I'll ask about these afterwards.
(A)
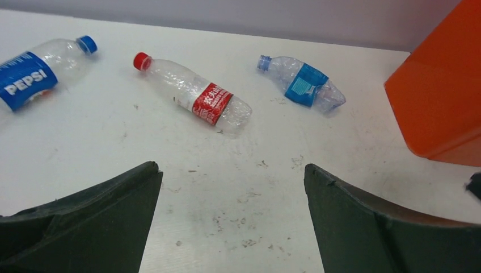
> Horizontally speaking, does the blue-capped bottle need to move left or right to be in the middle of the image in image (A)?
right
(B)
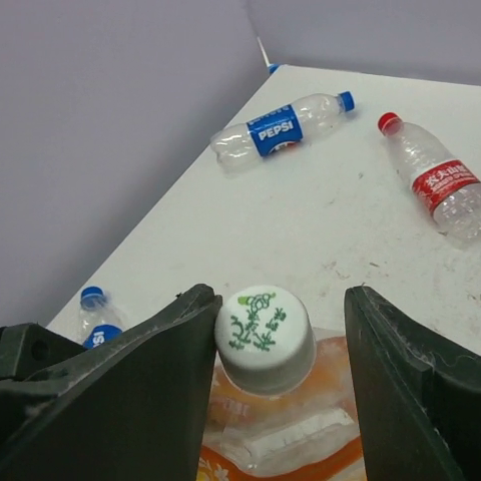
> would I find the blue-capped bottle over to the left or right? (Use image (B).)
left
